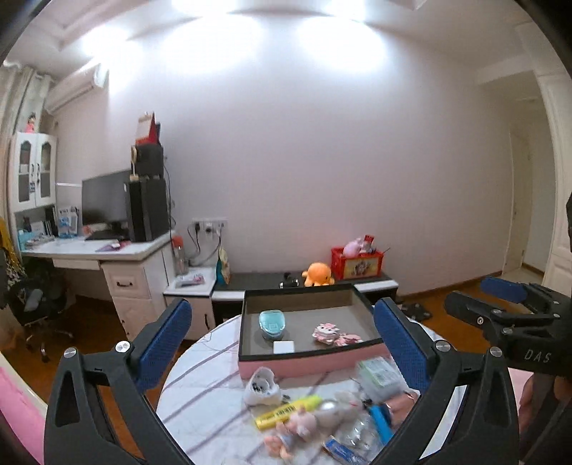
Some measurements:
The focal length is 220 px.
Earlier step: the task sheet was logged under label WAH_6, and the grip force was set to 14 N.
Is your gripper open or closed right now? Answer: My gripper is open.
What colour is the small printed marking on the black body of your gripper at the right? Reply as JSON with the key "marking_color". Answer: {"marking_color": "white"}
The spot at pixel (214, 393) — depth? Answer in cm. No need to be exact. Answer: 27 cm
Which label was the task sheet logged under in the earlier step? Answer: The task sheet was logged under label WAH_6.
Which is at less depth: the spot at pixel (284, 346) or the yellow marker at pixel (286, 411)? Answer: the yellow marker
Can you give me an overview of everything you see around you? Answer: I'm in a bright room with pale walls, wooden flooring, and a desk with a dark monitor and a black tower-shaped item at the left. In front of me is a light-coloured table with an open box holding a few small items, and a jumble of colourful small objects lies next to it. Along the back wall there is a low black-and-white piece of furniture with an orange toy and a red box on it.
